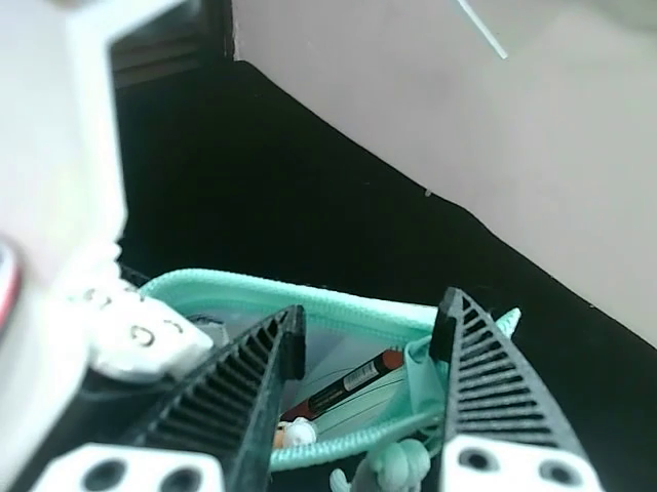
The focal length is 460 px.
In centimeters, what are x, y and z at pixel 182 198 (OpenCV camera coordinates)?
(-13.1, -3.7, 42.4)

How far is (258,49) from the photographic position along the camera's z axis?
0.567 meters

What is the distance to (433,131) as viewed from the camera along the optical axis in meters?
0.453

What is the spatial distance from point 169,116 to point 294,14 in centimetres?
17.3

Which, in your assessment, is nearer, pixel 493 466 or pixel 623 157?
pixel 493 466

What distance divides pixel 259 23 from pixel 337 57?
0.409ft

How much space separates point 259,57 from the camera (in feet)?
1.874

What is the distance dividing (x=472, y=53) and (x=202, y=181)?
0.260 metres

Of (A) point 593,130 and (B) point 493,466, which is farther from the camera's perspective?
(A) point 593,130

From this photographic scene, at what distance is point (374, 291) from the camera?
1.244 feet

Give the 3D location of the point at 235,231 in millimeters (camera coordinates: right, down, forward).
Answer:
(-79, -7, 406)

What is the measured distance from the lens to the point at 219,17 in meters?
0.576

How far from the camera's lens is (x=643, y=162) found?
1.047 ft

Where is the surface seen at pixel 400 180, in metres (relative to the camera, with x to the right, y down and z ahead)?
(0.073, -0.057, 0.452)

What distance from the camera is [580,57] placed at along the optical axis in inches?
12.23

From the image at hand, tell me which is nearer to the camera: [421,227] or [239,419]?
[239,419]

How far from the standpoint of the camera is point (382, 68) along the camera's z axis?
1.479 ft

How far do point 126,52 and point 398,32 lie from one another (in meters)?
0.316

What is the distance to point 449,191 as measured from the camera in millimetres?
464

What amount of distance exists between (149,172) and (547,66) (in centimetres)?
34.6

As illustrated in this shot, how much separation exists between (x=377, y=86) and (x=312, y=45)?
0.308 ft
